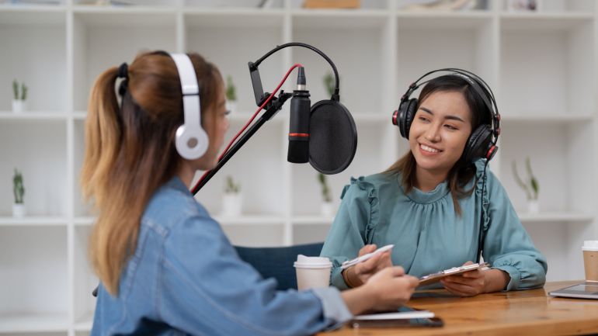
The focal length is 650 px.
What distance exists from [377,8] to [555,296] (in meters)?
2.05

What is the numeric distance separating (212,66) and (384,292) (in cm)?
57

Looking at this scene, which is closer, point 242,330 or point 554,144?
point 242,330

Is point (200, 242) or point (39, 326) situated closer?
point (200, 242)

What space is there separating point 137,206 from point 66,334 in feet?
7.04

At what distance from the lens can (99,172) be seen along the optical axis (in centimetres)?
123

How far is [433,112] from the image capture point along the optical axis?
1.86 m

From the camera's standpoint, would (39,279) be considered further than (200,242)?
Yes

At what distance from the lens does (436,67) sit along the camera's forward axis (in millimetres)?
3428

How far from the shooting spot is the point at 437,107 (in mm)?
1864

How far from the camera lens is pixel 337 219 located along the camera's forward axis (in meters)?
1.87

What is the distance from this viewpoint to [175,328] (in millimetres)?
1179

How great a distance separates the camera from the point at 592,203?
3.15 m

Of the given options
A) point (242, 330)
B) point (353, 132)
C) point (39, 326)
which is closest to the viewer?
point (242, 330)

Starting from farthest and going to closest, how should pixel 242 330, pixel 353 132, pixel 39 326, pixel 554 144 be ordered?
pixel 554 144 > pixel 39 326 > pixel 353 132 > pixel 242 330

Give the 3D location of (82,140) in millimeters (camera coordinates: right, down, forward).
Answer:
(-1023, -132, 3092)

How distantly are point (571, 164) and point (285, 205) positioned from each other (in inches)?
60.2

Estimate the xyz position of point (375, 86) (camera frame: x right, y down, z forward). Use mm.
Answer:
(393, -419, 3359)

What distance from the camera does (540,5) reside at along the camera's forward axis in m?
3.38

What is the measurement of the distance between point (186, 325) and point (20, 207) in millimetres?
2175

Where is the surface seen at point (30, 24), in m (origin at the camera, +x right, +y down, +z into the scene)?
(-1.30, -0.70, 3.18)

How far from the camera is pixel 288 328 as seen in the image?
110 cm

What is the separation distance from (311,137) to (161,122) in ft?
1.34
